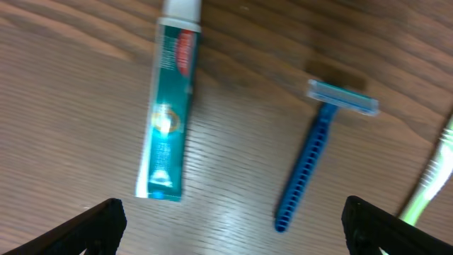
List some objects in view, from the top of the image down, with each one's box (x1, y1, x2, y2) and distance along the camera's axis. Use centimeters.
- teal toothpaste tube: [135, 0, 201, 201]; 16.0 cm
- blue razor: [275, 80, 379, 232]; 13.7 cm
- green white toothbrush: [399, 117, 453, 226]; 16.3 cm

